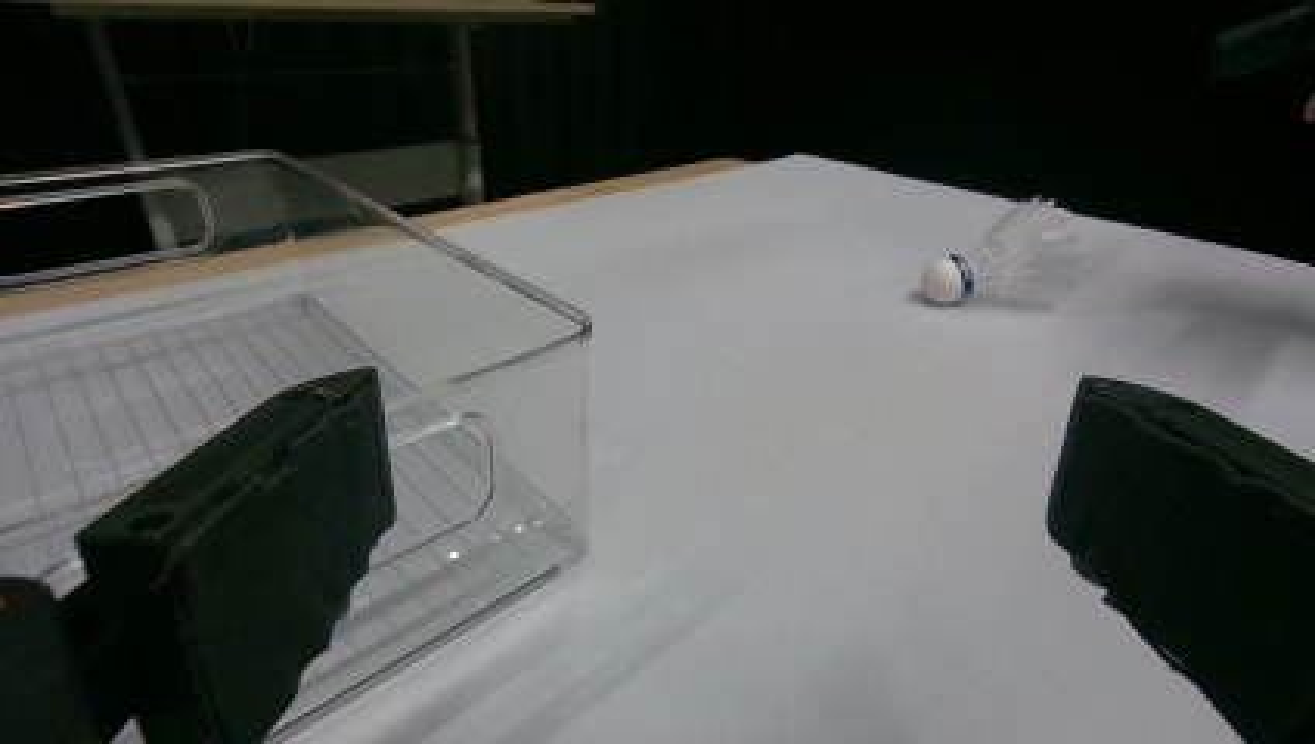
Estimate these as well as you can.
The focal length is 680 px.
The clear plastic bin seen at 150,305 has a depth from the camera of 33.9 cm.
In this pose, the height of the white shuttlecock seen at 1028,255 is 4.7 cm.
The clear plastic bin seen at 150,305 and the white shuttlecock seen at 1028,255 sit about 47.2 cm from each other.
